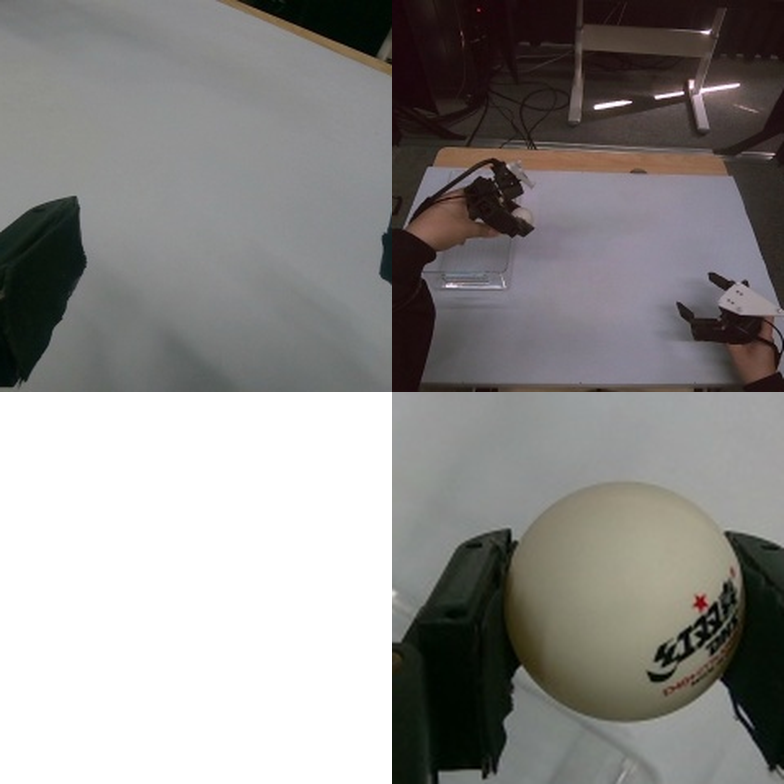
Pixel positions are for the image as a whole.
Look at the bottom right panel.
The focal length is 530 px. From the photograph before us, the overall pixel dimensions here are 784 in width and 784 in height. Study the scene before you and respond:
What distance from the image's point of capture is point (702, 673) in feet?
0.284

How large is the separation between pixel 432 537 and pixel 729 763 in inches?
7.38

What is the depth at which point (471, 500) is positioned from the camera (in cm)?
27.4

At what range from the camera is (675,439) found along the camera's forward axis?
0.277 metres

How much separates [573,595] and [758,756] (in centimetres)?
21.7

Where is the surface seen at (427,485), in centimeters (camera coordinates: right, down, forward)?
(-8.5, -5.4, 27.5)

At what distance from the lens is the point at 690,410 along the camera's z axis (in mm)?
278

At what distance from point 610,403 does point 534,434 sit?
4.4cm

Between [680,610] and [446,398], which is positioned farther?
[446,398]

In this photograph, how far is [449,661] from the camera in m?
0.076

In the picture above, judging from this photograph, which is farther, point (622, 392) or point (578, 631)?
point (622, 392)

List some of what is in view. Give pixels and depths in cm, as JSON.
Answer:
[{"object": "white table tennis ball", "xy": [624, 600], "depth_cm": 8.0}]

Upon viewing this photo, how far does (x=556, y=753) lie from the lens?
10.41 inches

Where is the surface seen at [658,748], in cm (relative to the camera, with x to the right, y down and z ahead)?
(3.4, 7.8, 26.5)

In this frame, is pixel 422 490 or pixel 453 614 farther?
pixel 422 490

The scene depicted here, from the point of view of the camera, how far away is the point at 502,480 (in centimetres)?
27.5

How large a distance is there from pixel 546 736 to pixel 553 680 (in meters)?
0.188

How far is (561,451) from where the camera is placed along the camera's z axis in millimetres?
276
